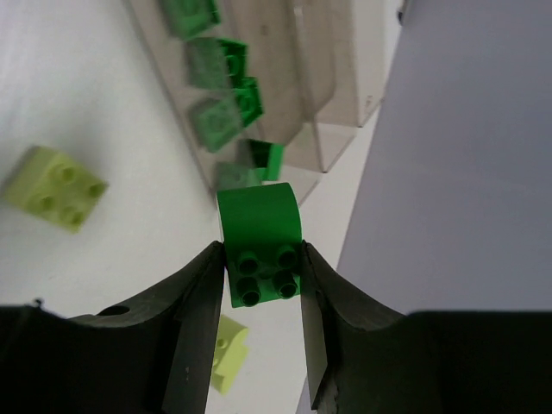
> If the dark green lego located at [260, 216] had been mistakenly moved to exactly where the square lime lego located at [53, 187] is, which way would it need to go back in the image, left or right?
Right
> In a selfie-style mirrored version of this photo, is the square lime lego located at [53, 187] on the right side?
Yes
